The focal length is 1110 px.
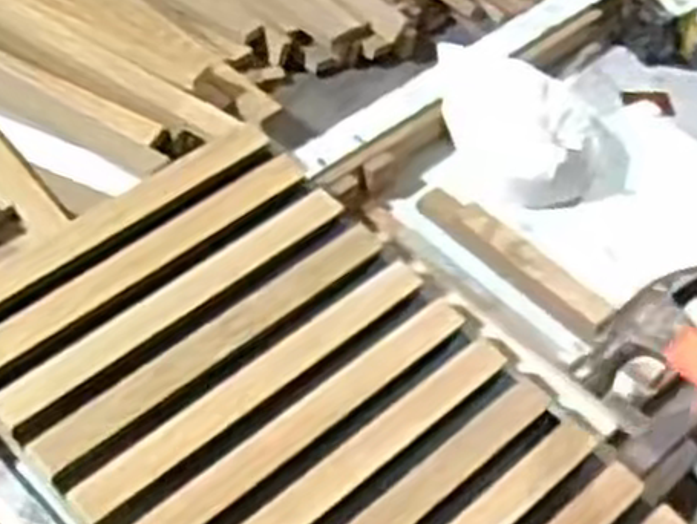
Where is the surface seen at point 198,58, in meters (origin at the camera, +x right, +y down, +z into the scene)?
(-0.102, -0.136, 0.753)

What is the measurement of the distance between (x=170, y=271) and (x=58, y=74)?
20.8 cm

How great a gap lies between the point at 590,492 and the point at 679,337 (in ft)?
0.295

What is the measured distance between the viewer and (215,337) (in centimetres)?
58.4

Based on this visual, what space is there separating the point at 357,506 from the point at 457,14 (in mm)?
451

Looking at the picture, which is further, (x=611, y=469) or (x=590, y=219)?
(x=590, y=219)

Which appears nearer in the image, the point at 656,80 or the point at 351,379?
the point at 351,379

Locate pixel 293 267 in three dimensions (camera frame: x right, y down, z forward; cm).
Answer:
(-3.1, 0.3, 61.6)

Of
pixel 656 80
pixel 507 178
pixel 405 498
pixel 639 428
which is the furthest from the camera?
pixel 656 80

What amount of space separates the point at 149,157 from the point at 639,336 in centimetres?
31.2

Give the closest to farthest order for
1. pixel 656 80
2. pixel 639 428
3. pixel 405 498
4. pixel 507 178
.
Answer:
pixel 405 498 → pixel 639 428 → pixel 507 178 → pixel 656 80

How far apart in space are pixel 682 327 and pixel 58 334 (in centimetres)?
31.8

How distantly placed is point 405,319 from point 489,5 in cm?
34.3

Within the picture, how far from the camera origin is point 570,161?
2.364 feet

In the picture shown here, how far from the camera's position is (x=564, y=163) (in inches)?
28.26

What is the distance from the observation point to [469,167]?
73.4 centimetres

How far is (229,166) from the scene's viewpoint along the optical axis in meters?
0.643

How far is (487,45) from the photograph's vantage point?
766 millimetres

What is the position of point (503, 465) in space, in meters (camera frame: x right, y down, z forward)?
(0.079, 0.105, 0.573)

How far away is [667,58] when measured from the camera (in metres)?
0.830

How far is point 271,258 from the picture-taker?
0.624 meters

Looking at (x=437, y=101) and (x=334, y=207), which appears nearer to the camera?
(x=334, y=207)

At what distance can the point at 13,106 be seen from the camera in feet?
2.363
